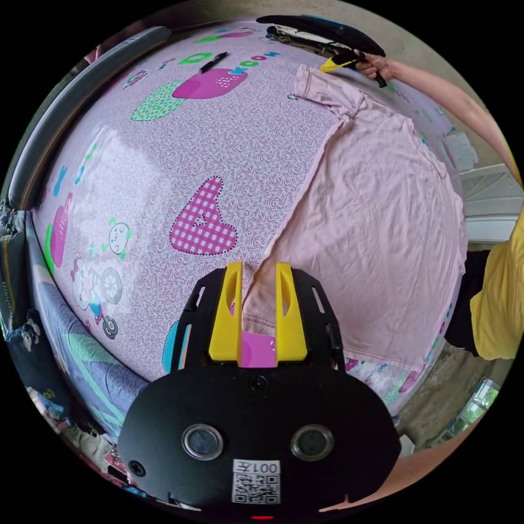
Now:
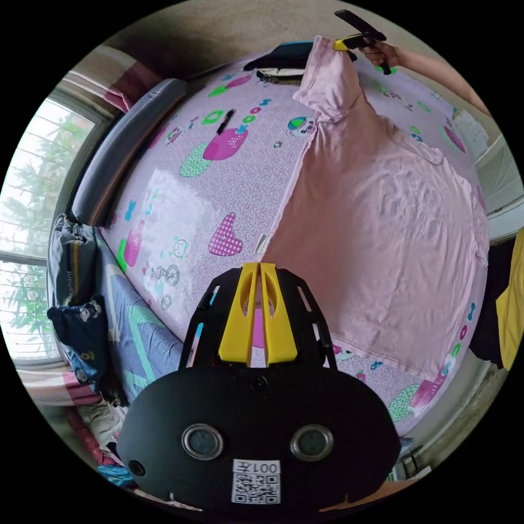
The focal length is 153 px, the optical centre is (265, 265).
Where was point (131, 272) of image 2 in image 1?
[59, 275]
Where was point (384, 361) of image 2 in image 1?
[390, 362]
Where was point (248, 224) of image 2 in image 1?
[248, 199]
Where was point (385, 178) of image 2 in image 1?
[411, 178]
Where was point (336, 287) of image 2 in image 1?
[365, 300]
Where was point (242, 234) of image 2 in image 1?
[235, 216]
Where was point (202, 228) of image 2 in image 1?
[158, 203]
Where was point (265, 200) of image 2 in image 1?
[277, 164]
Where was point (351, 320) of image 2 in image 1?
[373, 333]
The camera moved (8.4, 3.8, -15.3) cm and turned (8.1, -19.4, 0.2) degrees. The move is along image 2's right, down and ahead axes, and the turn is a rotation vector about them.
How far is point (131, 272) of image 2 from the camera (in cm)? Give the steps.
Same point in image 1: (59, 275)
Lens distortion: too large to triangulate
Depth ≈ 46.4 cm
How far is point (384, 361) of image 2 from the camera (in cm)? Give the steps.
Same point in image 1: (390, 362)
Lens distortion: too large to triangulate
Depth ≈ 25.0 cm
